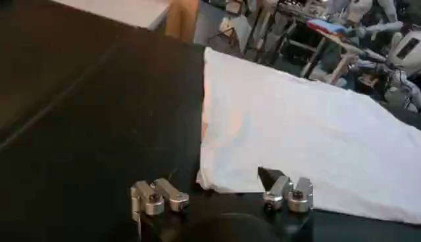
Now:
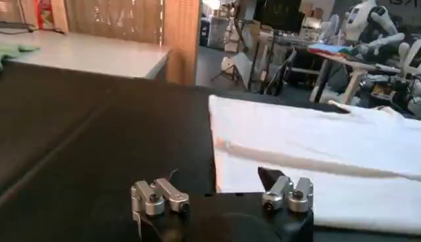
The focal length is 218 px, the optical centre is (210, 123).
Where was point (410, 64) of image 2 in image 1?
[398, 55]
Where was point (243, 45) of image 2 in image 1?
[245, 7]
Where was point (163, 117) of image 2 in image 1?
[165, 67]
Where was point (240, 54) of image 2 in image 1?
[241, 17]
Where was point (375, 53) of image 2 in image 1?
[372, 38]
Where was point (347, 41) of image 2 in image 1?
[348, 21]
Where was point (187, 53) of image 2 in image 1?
[188, 8]
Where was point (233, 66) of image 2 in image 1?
[232, 28]
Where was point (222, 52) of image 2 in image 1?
[223, 11]
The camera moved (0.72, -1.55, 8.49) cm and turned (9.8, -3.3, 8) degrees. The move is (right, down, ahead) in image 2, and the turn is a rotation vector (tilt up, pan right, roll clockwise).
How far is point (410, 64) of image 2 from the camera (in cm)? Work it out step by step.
Match in image 1: (398, 55)
Lens distortion: small
Without the rotation = (398, 55) rotated by (-9.8, 3.3, -8) degrees = (402, 66)
Parallax in x = 402 - 410 = -8 px, too small to triangulate
Depth by eye ≈ 177.6 cm
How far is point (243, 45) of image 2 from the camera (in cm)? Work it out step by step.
Match in image 1: (245, 7)
Lens distortion: small
Without the rotation = (245, 7) rotated by (-9.8, 3.3, -8) degrees = (242, 46)
Parallax in x = 242 - 243 = -1 px, too small to triangulate
Depth by eye ≈ 401.1 cm
